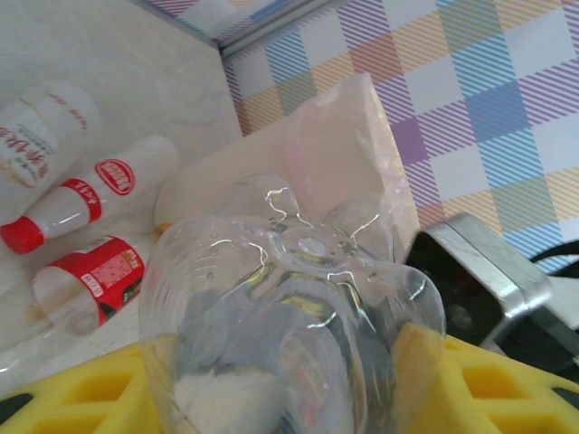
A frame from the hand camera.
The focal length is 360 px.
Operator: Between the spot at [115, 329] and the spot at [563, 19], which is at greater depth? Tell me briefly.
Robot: Looks like the spot at [563, 19].
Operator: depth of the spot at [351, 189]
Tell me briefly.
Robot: 32cm, roughly.
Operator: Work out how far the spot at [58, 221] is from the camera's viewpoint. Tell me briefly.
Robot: About 32cm from the camera.
